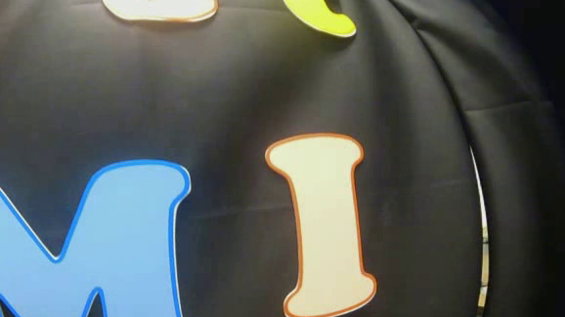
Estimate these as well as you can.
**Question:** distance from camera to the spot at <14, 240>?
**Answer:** 23.5 cm

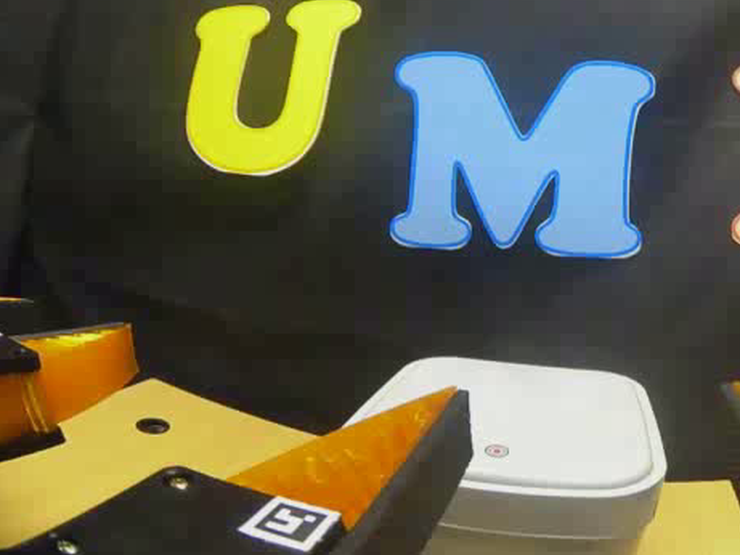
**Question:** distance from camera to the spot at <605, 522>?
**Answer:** 23.1 cm

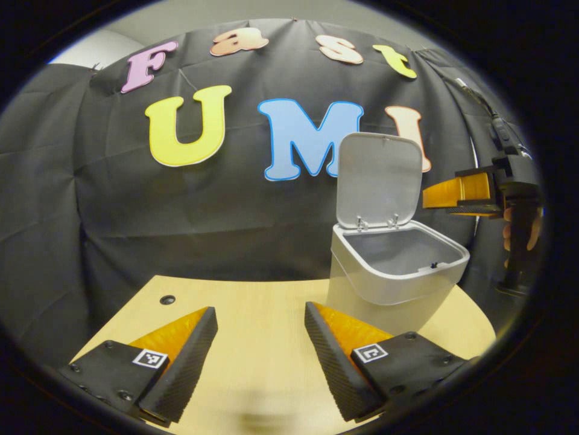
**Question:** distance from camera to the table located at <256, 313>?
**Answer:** 72.0 cm

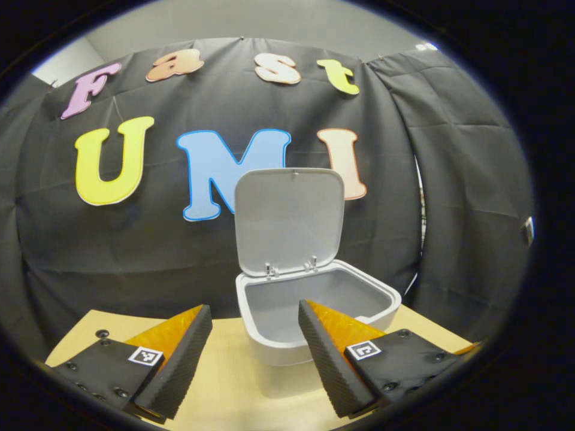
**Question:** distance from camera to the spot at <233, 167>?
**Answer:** 82.0 cm

